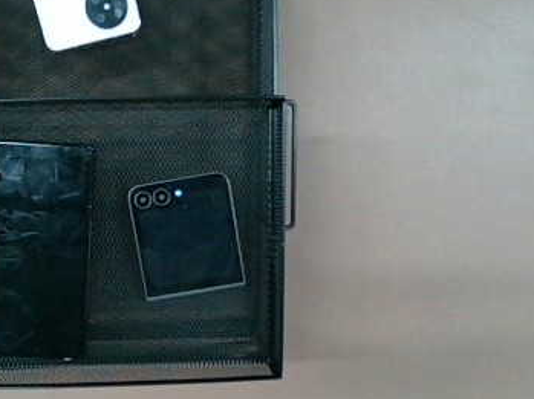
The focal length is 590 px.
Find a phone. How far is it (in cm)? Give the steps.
Location: (43, 181)
Edges: (34, 355), (43, 145)
Apparent size = √((43 - 34)² + (355 - 145)²) = 210 px
Actual size ≈ 15.2 cm
Distance = focal length × actual size / apparent size = 590 × 15.2 / 210 = 42.7 cm
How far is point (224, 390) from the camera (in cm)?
59.7
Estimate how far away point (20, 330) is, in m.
0.43
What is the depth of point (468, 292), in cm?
58.6
